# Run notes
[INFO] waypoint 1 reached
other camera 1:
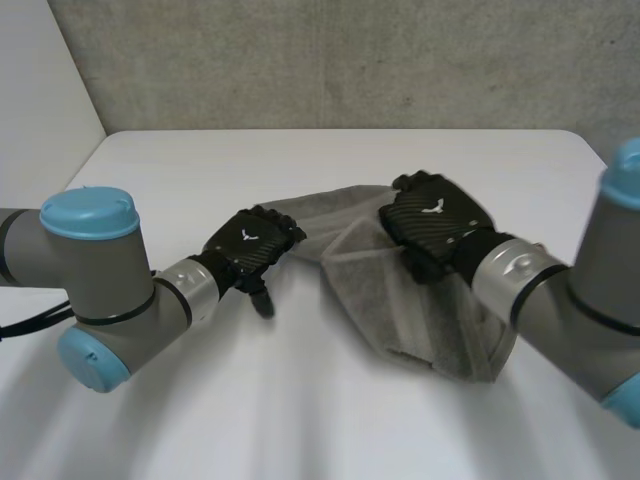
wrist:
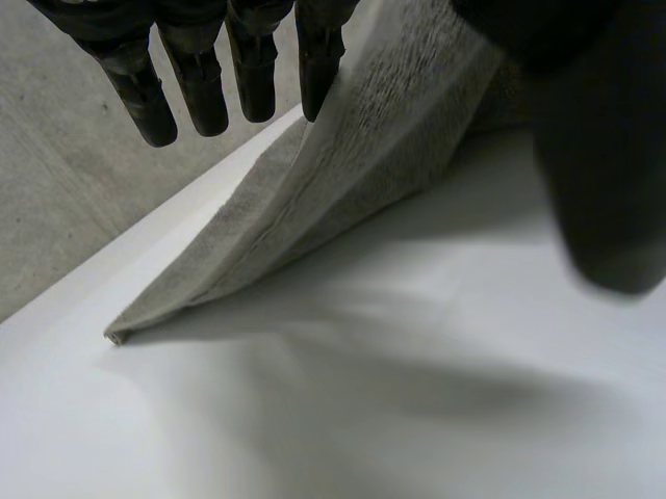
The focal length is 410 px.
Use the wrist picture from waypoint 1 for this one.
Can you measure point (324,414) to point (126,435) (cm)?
11 cm.

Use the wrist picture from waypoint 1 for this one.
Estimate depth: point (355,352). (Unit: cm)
18 cm.

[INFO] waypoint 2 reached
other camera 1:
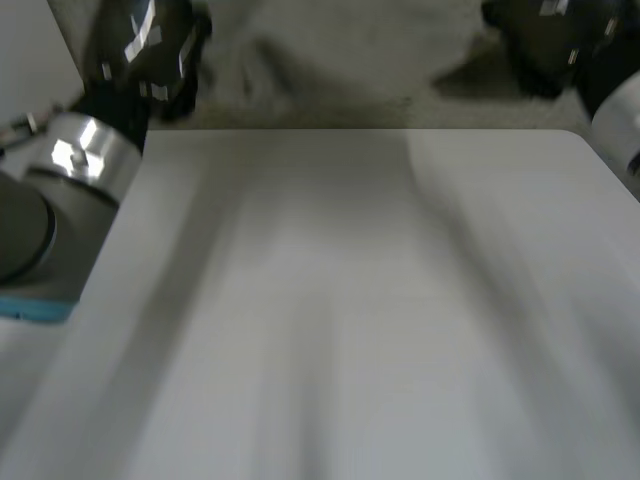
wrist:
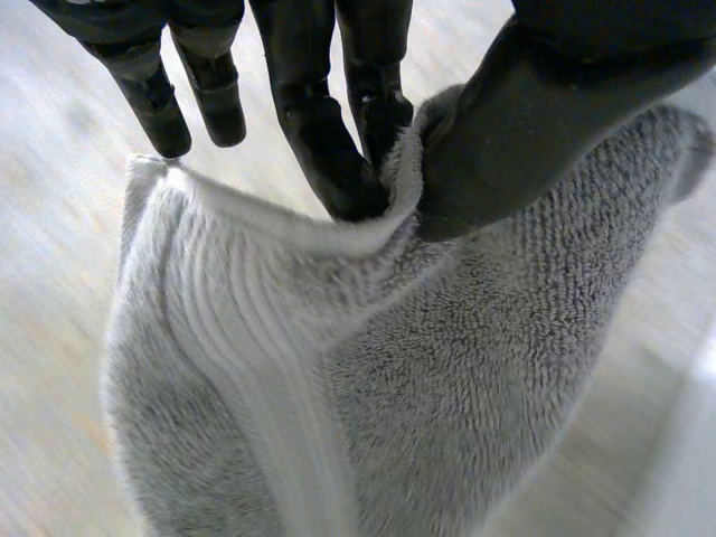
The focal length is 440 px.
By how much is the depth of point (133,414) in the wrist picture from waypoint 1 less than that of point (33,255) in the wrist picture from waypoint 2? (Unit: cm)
45 cm.

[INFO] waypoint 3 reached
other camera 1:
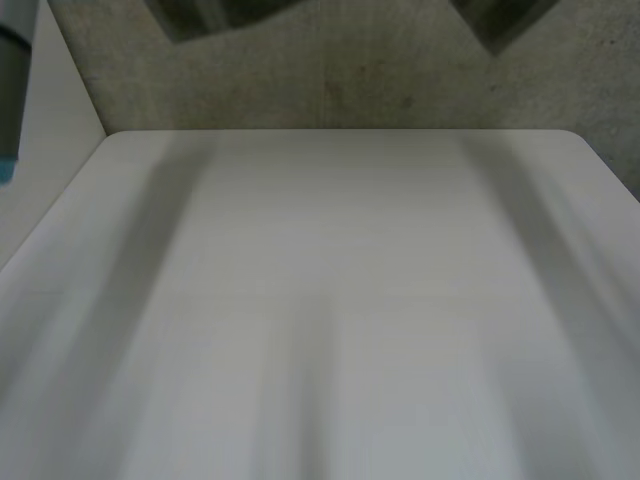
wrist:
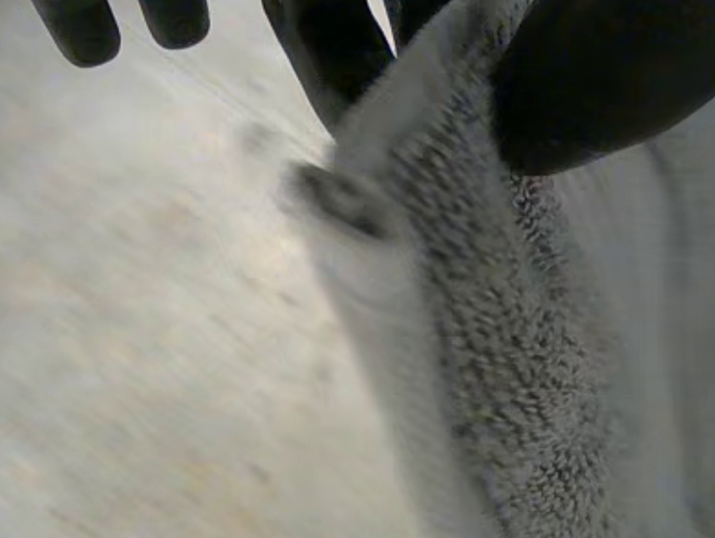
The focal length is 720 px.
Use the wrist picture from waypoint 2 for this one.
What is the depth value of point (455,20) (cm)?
91 cm.

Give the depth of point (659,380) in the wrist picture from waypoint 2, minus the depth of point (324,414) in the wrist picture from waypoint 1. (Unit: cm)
47 cm.

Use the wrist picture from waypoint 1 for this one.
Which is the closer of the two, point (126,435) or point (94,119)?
Point (126,435).

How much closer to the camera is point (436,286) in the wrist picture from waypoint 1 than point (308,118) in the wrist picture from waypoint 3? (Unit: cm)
65 cm.

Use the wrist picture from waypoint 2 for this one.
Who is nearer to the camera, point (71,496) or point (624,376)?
Point (71,496).

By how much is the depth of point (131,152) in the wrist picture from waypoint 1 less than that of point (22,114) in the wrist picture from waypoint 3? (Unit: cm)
36 cm.

